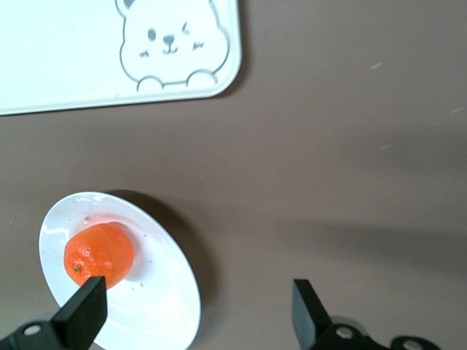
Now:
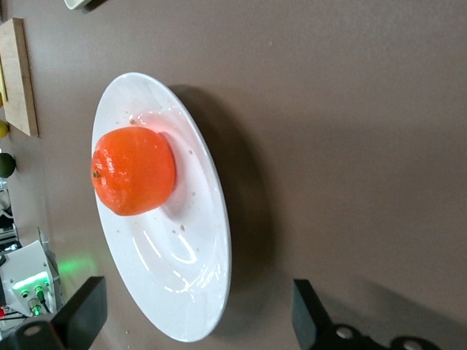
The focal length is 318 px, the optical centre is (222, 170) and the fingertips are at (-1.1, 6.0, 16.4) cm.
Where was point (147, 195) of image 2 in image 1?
[119, 272]
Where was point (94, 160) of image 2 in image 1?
[71, 258]
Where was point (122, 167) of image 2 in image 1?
[101, 259]
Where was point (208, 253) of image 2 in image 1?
[171, 297]
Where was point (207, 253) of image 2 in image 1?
[170, 297]
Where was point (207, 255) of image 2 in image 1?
[170, 299]
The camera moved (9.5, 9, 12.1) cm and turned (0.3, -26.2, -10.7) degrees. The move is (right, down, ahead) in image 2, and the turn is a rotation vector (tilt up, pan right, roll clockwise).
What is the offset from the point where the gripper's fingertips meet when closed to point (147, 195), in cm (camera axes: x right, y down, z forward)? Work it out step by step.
Match in image 1: (119, 272)
Lens distortion: small
Corrected for the turn = (119, 272) rotated by (-0.3, 26.2, 10.7) degrees = (251, 262)
Shift in x = 251 - 147 = 104 px
Pixels from centre = 251 - 222 = 29 px
Depth = (focal length * move right - pixels from centre * move ahead) / shift = (318 * 9.5 - 29 * 12.1) / 104 = (3021 - 350.9) / 104 = 2670.1 / 104 = 25.7 cm
Right of the camera = (x - centre x) * depth / focal length = (147 - 222) * 25.7 / 318 = -6.1 cm
Down from the camera = (y - centre y) * depth / focal length = (195 - 170) * 25.7 / 318 = 2.0 cm
From the fingertips = (right, down, depth) - fingertips = (-6.1, 2.0, 25.7) - (-1.1, 6.0, 16.4) = (-5.0, -4.0, 9.3) cm
Is that point where the fingertips would close? no
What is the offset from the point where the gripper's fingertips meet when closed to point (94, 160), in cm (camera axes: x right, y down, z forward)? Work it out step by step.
Match in image 1: (71, 258)
Lens distortion: small
Corrected for the turn = (71, 258) rotated by (-0.3, 26.2, 10.7) degrees = (214, 237)
Shift in x = 214 - 94 = 120 px
Pixels from centre = 214 - 222 = -8 px
Depth = (focal length * move right - pixels from centre * move ahead) / shift = (318 * 9.5 - (-8) * 12.1) / 120 = (3021 - (-96.8)) / 120 = 3117.8 / 120 = 26.0 cm
Right of the camera = (x - centre x) * depth / focal length = (94 - 222) * 26.0 / 318 = -10.5 cm
Down from the camera = (y - centre y) * depth / focal length = (160 - 170) * 26.0 / 318 = -0.8 cm
From the fingertips = (right, down, depth) - fingertips = (-10.5, -0.8, 26.0) - (-1.1, 6.0, 16.4) = (-9.4, -6.8, 9.6) cm
Is that point where the fingertips would close? no
